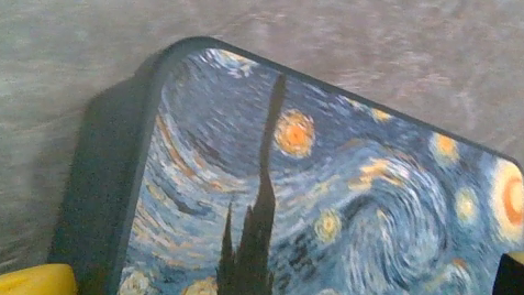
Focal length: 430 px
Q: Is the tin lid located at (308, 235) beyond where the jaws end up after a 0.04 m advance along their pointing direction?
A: No
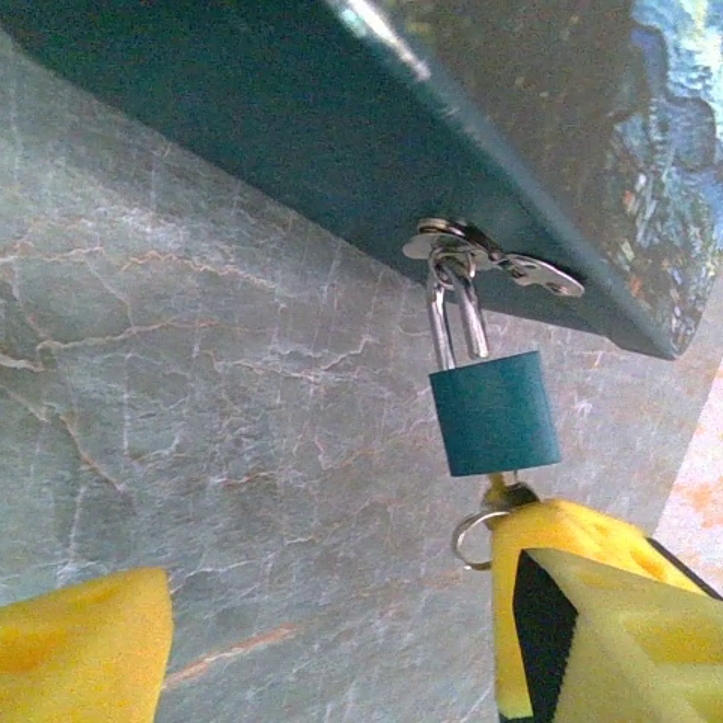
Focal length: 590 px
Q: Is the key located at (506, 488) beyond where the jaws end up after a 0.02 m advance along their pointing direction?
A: Yes
